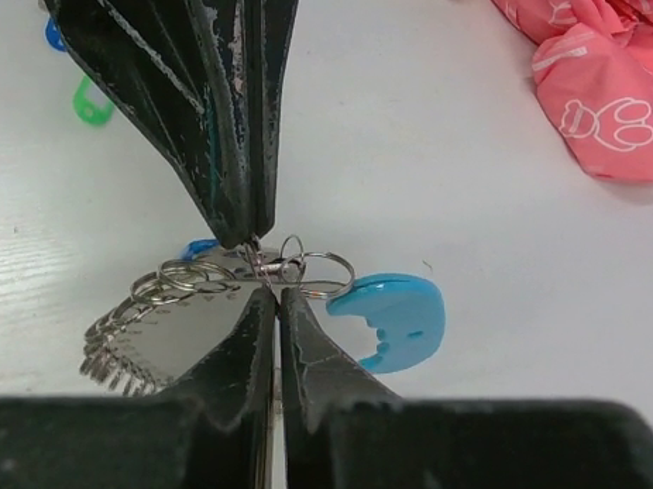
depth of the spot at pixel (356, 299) That's 17.4 cm.
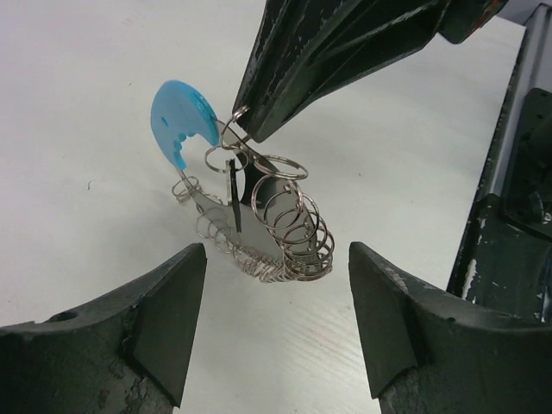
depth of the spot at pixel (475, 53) That's 43.1 cm.
